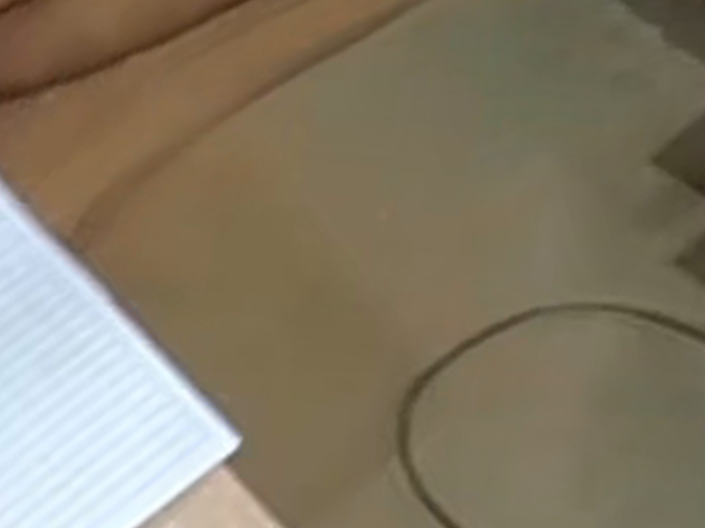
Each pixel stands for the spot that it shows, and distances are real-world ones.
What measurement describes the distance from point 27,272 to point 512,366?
113.0cm

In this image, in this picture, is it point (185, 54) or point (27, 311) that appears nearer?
point (27, 311)

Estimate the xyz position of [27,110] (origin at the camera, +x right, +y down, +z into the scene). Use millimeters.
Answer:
(-386, -183, 1807)

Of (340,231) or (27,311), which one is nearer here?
(27,311)

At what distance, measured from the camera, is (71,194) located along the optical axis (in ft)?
6.037

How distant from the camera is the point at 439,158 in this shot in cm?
189.8

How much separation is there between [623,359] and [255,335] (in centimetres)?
42.6

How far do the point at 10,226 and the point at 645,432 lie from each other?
1.152 metres

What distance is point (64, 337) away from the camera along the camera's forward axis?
0.712m

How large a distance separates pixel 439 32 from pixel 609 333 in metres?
0.428

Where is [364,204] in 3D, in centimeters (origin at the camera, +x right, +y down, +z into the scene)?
(1.3, -7.0, 184.2)

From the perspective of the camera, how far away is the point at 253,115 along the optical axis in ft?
6.017

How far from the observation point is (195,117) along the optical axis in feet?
6.337

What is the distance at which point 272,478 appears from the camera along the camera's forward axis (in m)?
1.639

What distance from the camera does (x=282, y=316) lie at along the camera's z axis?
1.746m

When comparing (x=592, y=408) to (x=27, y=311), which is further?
(x=592, y=408)

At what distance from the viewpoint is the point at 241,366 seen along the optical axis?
170.3cm

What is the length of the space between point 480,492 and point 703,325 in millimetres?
361

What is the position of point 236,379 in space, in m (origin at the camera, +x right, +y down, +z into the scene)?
(-0.128, 0.126, 1.694)

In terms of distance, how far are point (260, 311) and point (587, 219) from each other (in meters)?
0.431

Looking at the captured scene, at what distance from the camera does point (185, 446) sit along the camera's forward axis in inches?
27.40
